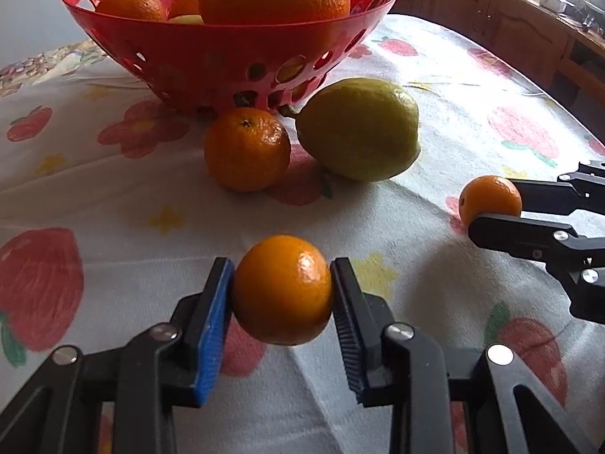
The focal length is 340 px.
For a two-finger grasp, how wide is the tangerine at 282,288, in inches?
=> about 1.2 in
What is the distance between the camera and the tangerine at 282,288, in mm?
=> about 97 mm
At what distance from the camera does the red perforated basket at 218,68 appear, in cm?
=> about 16.2 cm
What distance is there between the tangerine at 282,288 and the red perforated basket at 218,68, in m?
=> about 0.114 m
